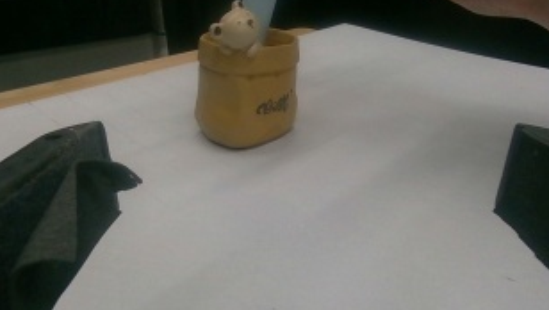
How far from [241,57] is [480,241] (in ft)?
0.852

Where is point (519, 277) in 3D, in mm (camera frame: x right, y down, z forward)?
(175, 87, 268)

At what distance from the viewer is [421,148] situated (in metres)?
0.413

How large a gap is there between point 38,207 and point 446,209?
326 millimetres

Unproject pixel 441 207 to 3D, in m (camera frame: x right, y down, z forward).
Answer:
(0.146, 0.046, 0.332)

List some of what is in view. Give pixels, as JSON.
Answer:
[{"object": "pot", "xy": [248, 88]}]

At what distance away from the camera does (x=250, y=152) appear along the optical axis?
39.9 centimetres

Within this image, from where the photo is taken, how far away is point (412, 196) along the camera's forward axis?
34.4 centimetres

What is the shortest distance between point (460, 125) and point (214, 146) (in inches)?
11.66

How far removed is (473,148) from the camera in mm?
417

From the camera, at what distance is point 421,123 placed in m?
0.463

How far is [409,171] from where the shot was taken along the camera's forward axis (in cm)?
37.6

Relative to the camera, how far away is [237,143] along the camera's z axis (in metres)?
0.399

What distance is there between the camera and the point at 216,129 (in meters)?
0.398
